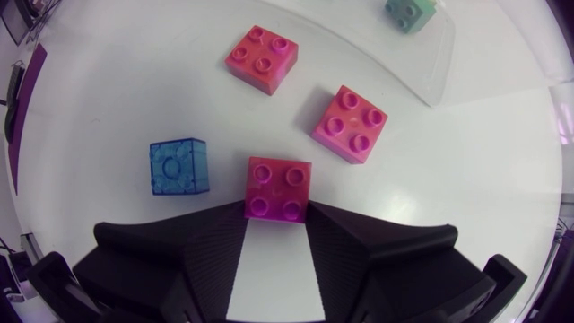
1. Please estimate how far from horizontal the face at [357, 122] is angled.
~4 degrees
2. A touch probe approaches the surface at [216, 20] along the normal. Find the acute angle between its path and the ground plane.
~90 degrees
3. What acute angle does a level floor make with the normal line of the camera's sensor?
~88 degrees
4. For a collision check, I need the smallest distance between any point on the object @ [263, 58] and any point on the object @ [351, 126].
~31 millimetres
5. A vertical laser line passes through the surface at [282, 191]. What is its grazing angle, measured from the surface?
~87 degrees
